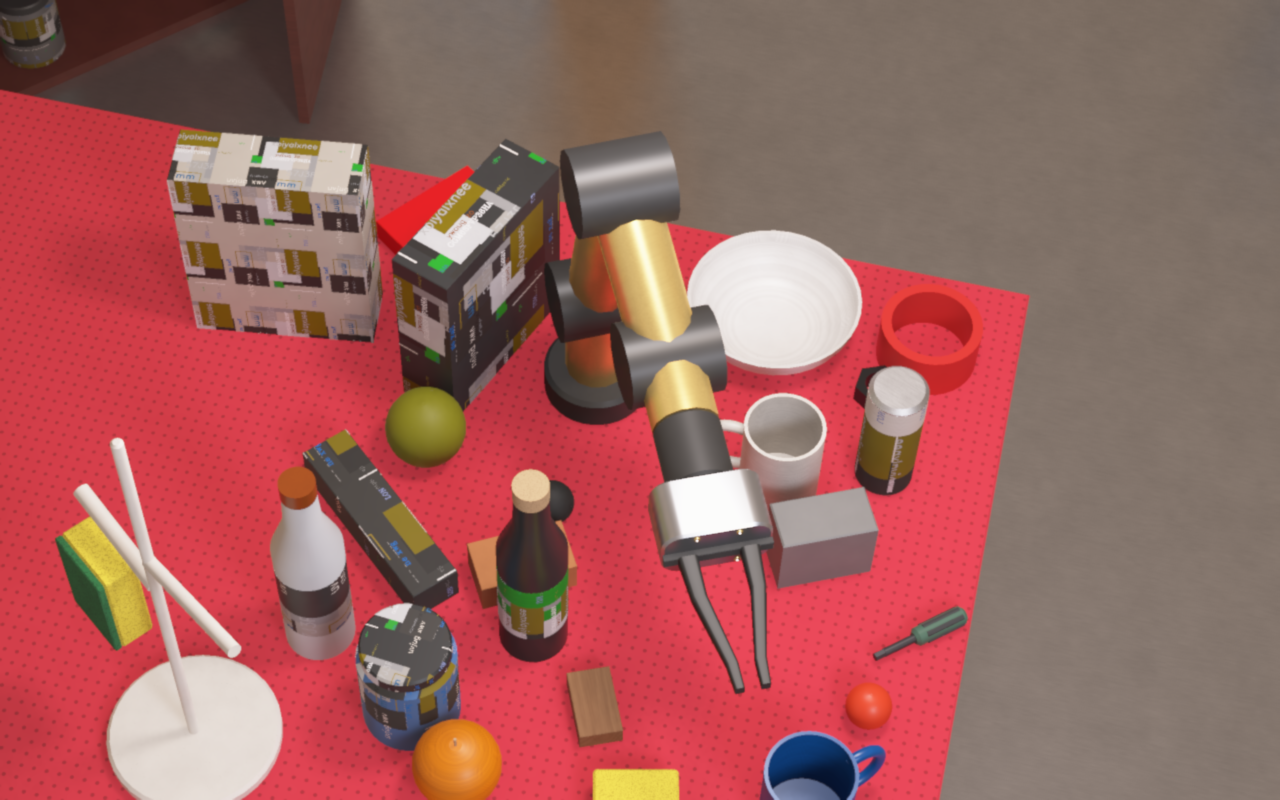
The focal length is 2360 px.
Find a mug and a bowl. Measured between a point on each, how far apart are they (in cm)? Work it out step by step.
Mug: at (782, 438), depth: about 214.6 cm
Bowl: at (777, 300), depth: about 226.8 cm
Offset in the image plane: about 13.0 cm
Depth offset = 226.8 - 214.6 = 12.2 cm
Straight-line distance = sqrt(offset in the image plane^2 + depth offset^2) = sqrt(13.0^2 + 12.2^2) = 17.8 cm
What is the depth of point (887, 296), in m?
2.280
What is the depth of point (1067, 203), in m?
3.164
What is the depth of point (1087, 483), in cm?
290.2
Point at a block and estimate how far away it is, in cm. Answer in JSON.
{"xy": [822, 537], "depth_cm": 203.4}
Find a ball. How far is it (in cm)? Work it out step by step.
Position in the image: (425, 427)
Edges: (385, 427), (465, 427)
Apparent span = 465 - 385 = 80 px
Actual span: about 7.1 cm
Distance = focal length * actual span / apparent span = 2360 * 7.1 / 80 = 209.4 cm
